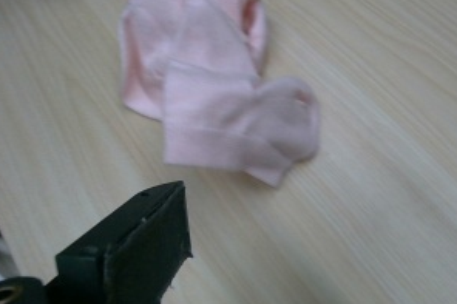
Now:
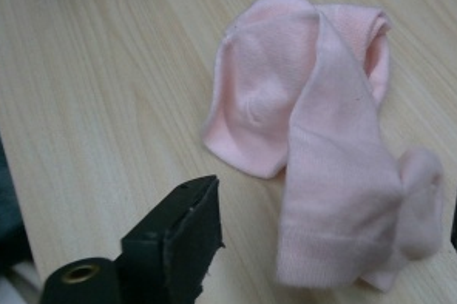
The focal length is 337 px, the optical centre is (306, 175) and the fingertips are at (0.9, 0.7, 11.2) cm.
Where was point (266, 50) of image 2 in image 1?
[155, 17]
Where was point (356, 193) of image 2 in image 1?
[217, 95]
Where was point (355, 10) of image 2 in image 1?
out of view
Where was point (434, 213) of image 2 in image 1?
[310, 125]
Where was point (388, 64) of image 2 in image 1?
[265, 22]
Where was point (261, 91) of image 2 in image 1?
[159, 51]
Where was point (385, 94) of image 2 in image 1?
[265, 46]
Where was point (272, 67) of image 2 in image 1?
[163, 30]
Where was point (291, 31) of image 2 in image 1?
out of view
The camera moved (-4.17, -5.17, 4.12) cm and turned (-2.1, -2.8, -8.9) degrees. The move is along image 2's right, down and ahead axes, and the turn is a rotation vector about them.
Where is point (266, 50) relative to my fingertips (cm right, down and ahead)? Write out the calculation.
Match in image 1: (155, 17)
Lens distortion: small
With the camera's turn undone = (155, 17) rotated by (2.1, 2.8, 8.9) degrees = (199, -16)
Shift in x = 199 − 266 = -67 px
Pixels from centre = 199 − 306 = -107 px
Depth = (focal length × move right − pixels from centre × move ahead) / shift = (337 × (-4.17) − (-107) × 4.12) / (-67) = (-1405.29 − (-440.84)) / (-67) = -964.45 / (-67) = 14.4 cm
Right of the camera = (x − centre x) × depth / focal length = (266 − 306) × 14.4 / 337 = -1.7 cm
Down from the camera = (y − centre y) × depth / focal length = (50 − 175) × 14.4 / 337 = -5.3 cm
From the fingertips = (right, down, depth) − fingertips = (-1.7, -5.3, 14.4) − (0.9, 0.7, 11.2) = (-2.6, -6.0, 3.2) cm
Between the fingers? no
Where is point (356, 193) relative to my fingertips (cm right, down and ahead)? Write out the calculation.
Match in image 1: (217, 95)
Lens distortion: small
With the camera's turn undone = (217, 95) rotated by (2.1, 2.8, 8.9) degrees = (248, 71)
Shift in y = 71 − 193 = -122 px
Pixels from centre = 71 − 175 = -104 px
Depth = (focal length × move down − pixels from centre × move ahead) / shift = (337 × (-5.17) − (-104) × 4.12) / (-122) = (-1742.29 − (-428.48)) / (-122) = -1313.81 / (-122) = 10.8 cm
Right of the camera = (x − centre x) × depth / focal length = (356 − 306) × 10.8 / 337 = 1.6 cm
Down from the camera = (y − centre y) × depth / focal length = (193 − 175) × 10.8 / 337 = 0.6 cm
From the fingertips = (right, down, depth) − fingertips = (1.6, 0.6, 10.8) − (0.9, 0.7, 11.2) = (0.7, -0.1, -0.4) cm
Between the fingers? yes
